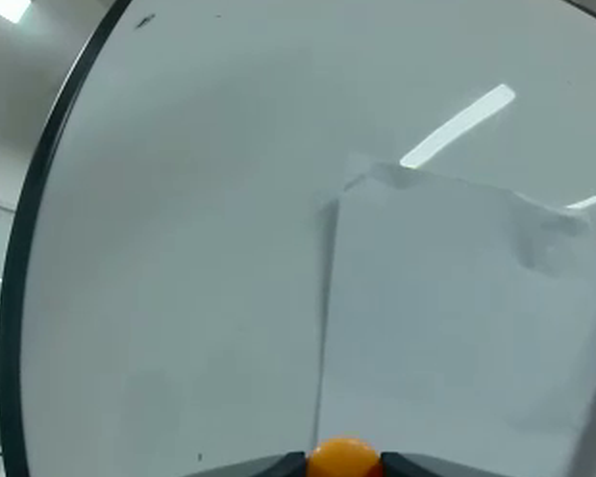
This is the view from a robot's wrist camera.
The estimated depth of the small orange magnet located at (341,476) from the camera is 3 in.
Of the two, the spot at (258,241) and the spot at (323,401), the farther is the spot at (258,241).
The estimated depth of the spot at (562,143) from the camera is 7 in.
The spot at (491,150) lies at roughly 6 in from the camera.
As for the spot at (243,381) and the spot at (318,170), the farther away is the spot at (318,170).
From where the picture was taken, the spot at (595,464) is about 3 in away.
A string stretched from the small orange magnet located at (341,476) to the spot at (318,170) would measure 6 in.
